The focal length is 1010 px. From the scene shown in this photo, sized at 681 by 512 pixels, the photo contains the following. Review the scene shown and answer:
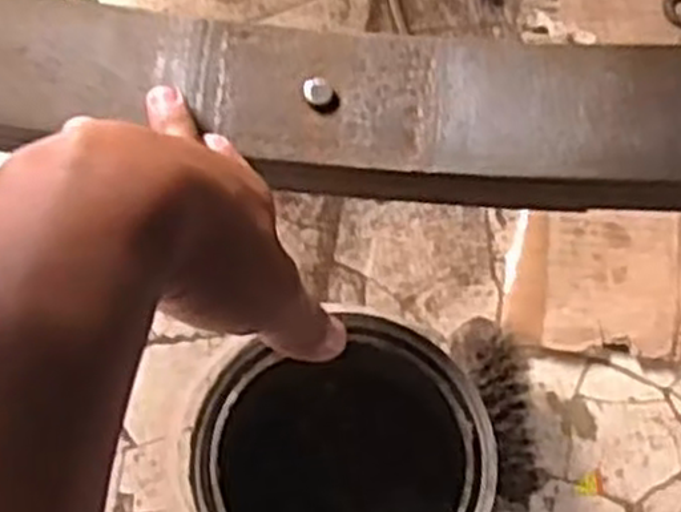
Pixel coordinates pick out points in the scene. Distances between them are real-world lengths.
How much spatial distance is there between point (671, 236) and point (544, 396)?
13.8 cm

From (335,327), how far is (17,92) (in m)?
0.168

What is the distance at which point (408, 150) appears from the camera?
43.7cm

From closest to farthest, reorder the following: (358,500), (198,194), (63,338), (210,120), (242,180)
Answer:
(63,338)
(198,194)
(242,180)
(210,120)
(358,500)

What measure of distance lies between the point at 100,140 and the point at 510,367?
0.398 metres

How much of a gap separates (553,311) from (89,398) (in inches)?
18.70

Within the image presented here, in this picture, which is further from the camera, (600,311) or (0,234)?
(600,311)

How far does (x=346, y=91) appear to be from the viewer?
0.442 meters

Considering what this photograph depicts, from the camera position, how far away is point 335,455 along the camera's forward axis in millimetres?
631

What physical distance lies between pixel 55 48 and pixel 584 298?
38.6 centimetres

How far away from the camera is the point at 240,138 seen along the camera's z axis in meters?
0.431

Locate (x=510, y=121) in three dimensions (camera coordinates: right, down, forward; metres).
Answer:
(0.072, -0.057, 0.437)

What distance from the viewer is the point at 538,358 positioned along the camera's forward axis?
660mm

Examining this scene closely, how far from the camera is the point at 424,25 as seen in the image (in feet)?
2.381

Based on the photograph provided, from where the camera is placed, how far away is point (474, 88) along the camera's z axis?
44.2cm

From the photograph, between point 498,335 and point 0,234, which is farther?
point 498,335

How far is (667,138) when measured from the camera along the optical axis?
432mm

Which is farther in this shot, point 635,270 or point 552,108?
point 635,270

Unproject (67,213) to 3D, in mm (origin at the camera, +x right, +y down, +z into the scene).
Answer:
(-67, -10, 248)

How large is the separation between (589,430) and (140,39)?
388mm

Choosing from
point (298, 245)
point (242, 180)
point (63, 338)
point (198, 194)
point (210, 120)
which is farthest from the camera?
point (298, 245)

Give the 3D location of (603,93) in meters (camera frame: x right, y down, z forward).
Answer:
(0.111, -0.068, 0.438)

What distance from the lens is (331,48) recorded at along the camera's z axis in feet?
1.465
